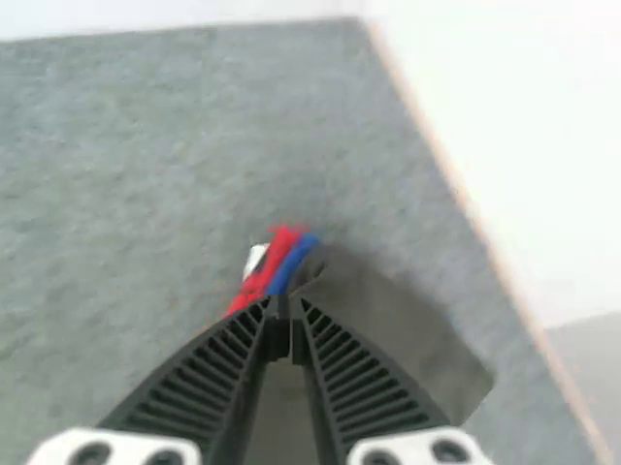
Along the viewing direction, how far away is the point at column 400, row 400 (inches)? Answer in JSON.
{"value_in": 3.5}
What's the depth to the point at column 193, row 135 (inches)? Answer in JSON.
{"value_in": 15.4}
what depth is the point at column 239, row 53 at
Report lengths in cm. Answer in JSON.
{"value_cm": 44.2}
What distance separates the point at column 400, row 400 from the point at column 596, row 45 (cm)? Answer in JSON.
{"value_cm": 36.1}
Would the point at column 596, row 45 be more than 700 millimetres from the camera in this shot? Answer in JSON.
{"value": false}
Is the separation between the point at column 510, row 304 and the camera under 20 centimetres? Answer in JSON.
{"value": false}
